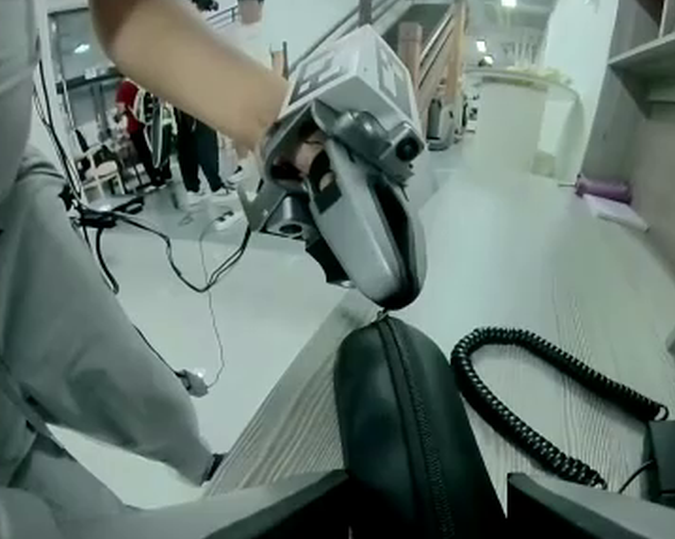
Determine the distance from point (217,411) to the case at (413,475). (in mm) The distance is about 986 millimetres.
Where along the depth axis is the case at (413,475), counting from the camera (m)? I'd estimate 0.079 metres.
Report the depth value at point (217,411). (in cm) Looks like 88.1 centimetres.
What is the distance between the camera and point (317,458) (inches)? Point (317,458) sits about 5.7 inches away.
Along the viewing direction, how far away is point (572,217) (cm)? 42.7 centimetres from the camera.
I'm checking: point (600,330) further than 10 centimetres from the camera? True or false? true
